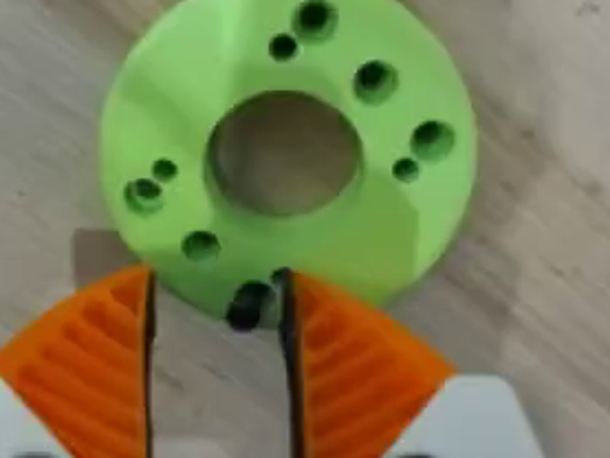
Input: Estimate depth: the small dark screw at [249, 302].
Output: 0.195 meters
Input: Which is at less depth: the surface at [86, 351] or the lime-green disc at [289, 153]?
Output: The surface at [86, 351]
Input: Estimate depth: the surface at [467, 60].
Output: 0.198 meters
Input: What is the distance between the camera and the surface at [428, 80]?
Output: 0.182 meters
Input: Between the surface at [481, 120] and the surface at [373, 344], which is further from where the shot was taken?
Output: The surface at [481, 120]
